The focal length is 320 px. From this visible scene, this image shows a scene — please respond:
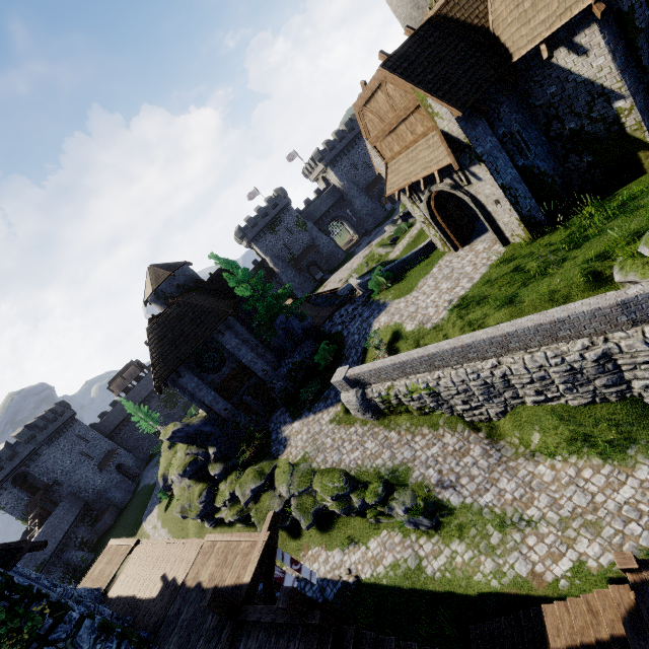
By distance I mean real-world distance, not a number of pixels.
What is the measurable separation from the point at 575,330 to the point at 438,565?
9290mm

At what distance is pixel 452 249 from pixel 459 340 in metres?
7.55

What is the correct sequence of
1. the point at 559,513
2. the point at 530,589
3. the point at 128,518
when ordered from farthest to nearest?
the point at 128,518 > the point at 559,513 > the point at 530,589

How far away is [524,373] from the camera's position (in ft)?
36.8

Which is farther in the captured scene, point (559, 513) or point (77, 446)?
point (77, 446)

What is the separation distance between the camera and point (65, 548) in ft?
131

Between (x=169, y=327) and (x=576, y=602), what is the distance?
2299cm

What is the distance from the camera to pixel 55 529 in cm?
4006

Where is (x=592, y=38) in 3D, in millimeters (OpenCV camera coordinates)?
(8098, -8649, 9797)

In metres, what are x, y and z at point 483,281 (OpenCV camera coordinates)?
(6.88, -1.87, 14.06)

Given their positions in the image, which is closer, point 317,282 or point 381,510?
point 381,510

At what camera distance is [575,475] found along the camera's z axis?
1055 centimetres

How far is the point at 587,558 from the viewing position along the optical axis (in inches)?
352

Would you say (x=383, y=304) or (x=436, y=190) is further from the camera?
(x=383, y=304)

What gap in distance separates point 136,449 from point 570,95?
240 feet

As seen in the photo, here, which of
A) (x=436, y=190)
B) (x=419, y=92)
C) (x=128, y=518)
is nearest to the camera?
(x=419, y=92)

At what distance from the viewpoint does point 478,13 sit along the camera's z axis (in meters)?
11.9

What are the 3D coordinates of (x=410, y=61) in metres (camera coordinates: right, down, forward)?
(3.24, -9.96, 12.28)

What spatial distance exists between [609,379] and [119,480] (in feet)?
199

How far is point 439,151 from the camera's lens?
42.0 feet

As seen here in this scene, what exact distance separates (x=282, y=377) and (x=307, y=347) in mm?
2871

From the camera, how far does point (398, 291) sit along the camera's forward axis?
19984mm

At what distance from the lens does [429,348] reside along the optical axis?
13.5 m
